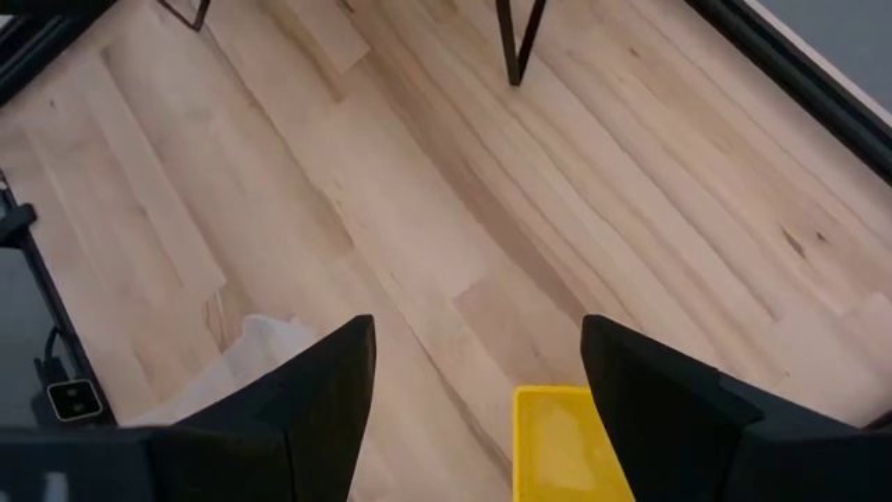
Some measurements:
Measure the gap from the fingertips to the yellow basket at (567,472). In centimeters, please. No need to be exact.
33
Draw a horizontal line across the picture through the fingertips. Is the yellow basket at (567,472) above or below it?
below
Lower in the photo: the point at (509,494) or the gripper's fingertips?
the point at (509,494)
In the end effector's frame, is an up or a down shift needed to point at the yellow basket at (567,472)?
down
